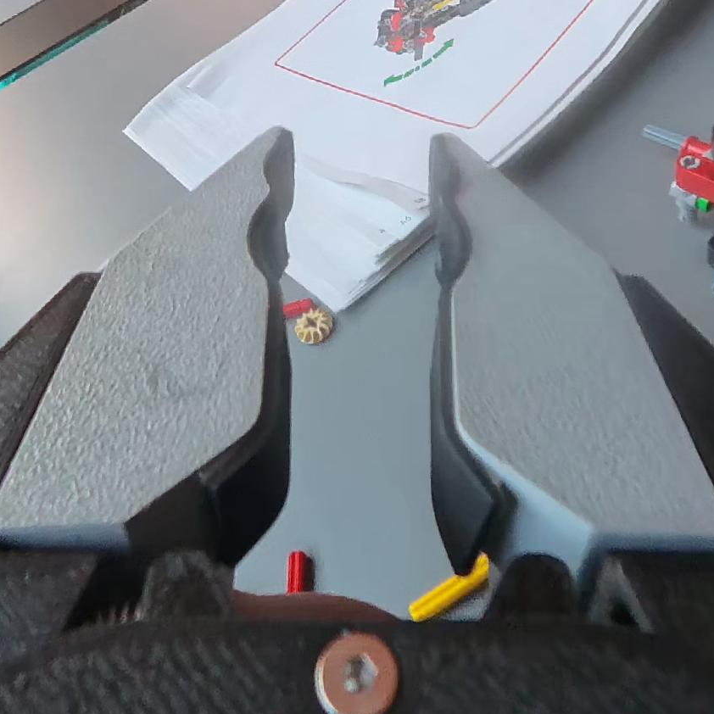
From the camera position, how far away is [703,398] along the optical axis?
0.079 m

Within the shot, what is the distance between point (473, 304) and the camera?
0.089m

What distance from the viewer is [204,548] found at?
76mm

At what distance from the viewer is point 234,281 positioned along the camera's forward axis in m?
0.093

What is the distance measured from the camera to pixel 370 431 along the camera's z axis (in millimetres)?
203

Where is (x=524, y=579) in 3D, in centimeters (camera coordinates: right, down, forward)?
(1.4, 1.8, 6.5)

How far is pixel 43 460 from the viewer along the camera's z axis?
0.074m

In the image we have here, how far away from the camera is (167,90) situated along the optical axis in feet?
1.103

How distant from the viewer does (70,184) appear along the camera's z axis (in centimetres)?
32.5

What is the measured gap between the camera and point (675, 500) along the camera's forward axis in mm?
70
